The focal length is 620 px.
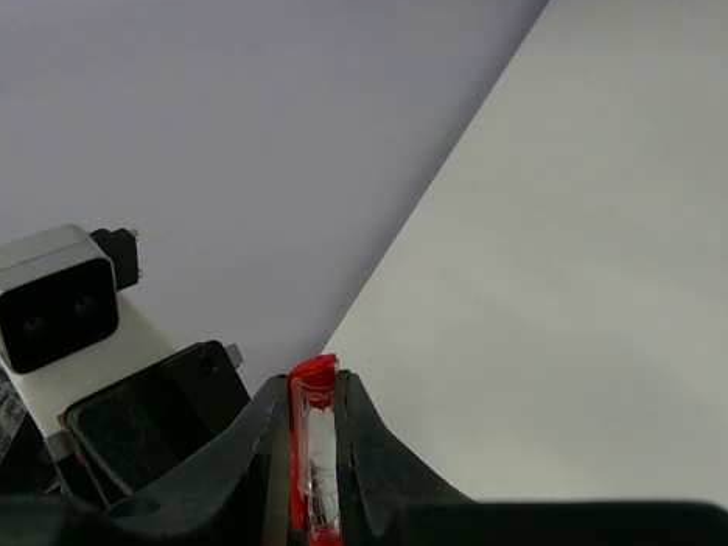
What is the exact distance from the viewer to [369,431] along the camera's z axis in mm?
103

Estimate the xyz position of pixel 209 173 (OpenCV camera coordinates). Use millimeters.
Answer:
(-168, -107, 665)

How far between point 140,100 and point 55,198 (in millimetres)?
134

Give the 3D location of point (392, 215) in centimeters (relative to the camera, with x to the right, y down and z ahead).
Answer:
(3.4, -6.9, 75.4)

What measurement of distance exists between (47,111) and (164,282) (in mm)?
209

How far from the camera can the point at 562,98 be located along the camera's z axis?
23.93 inches

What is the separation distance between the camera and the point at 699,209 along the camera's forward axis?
0.420 meters

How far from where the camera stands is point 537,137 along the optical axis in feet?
2.001

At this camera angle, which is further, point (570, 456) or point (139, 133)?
point (139, 133)

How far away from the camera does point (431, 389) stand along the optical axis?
0.544 metres

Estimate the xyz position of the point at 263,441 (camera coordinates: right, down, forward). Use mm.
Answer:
(-16, 27, 98)

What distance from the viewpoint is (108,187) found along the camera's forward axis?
635 mm

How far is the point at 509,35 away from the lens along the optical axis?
28.83 inches

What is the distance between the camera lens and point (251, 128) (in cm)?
66.6

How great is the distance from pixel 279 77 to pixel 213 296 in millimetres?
254

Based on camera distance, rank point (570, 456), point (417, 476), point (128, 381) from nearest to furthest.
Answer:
point (417, 476)
point (128, 381)
point (570, 456)

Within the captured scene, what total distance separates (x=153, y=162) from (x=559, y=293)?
0.426m

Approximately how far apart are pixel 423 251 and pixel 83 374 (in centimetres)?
47.9

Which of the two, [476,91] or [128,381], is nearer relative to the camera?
[128,381]

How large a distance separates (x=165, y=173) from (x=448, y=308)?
0.329 metres

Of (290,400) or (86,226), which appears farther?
(86,226)

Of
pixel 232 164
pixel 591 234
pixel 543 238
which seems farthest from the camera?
pixel 232 164

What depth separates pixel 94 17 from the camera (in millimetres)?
585
